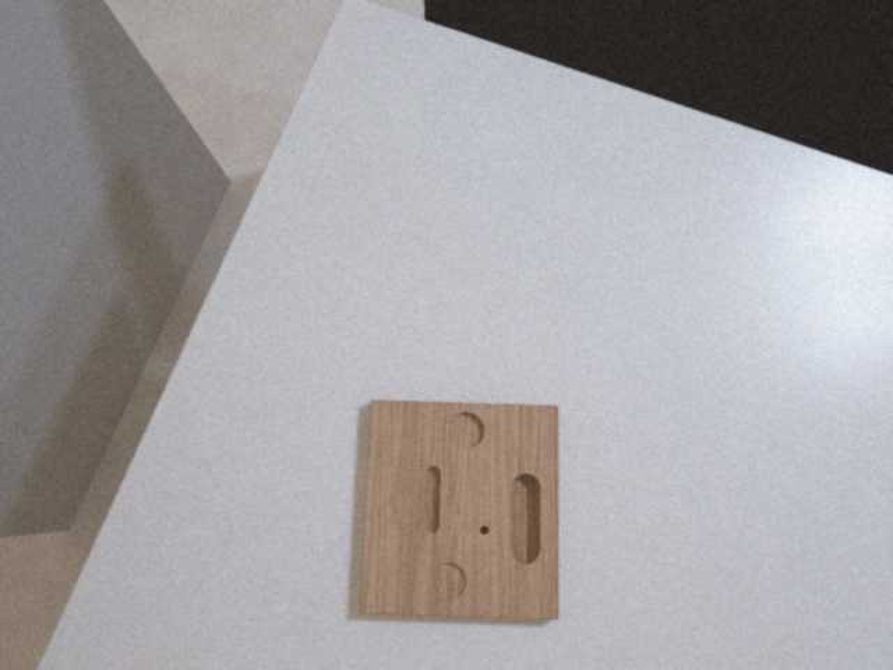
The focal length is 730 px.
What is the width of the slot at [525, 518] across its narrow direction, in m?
0.019 m
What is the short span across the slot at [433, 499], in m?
0.009 m
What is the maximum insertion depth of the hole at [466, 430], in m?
0.004 m
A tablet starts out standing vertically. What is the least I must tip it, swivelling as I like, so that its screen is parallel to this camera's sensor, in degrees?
78 deg
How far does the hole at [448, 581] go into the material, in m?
0.003 m
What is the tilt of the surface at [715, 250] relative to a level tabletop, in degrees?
0 deg
